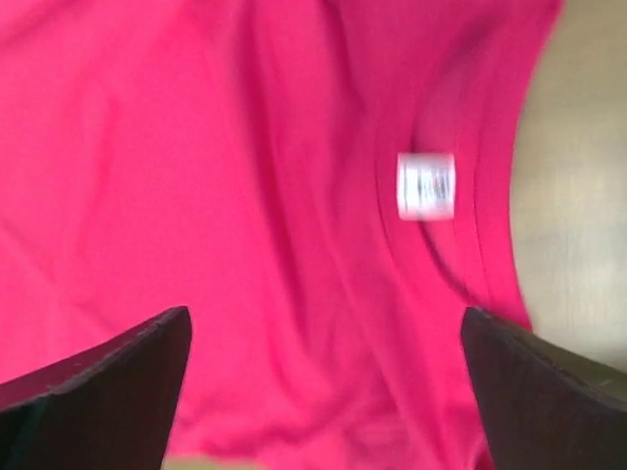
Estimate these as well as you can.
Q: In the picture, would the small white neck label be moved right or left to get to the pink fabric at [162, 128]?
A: Left.
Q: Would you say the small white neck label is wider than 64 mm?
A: Nope.
